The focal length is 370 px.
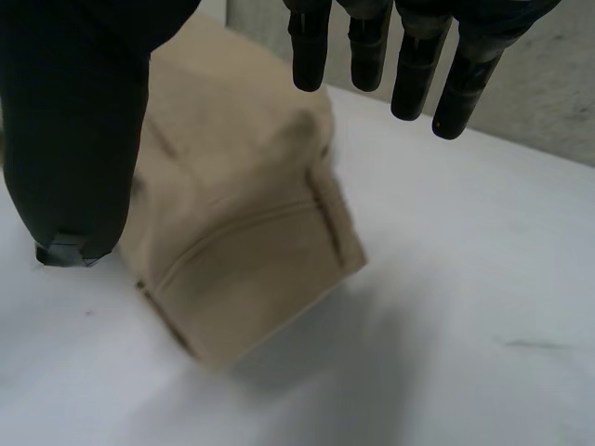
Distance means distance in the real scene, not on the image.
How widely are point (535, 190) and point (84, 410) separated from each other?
0.508 m

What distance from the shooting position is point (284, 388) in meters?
0.187

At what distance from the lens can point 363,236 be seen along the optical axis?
31.1cm

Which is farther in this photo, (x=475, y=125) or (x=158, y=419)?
(x=475, y=125)

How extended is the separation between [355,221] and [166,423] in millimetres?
218

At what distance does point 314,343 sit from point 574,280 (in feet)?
0.778

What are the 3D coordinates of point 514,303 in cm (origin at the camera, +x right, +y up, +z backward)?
(16.1, -6.1, -26.6)

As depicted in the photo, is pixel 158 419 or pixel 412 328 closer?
pixel 158 419

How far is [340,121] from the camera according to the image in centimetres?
58.0

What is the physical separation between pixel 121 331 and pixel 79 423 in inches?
1.96

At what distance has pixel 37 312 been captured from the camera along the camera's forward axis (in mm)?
217

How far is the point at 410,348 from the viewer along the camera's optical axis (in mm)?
218

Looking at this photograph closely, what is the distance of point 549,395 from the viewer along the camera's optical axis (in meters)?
0.204

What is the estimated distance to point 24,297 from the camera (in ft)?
0.740

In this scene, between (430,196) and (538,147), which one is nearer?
(430,196)

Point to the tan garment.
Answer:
[251, 223]

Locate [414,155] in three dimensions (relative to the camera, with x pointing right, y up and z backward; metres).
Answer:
(0.161, 0.087, -0.493)

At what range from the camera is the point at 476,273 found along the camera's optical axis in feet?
0.952
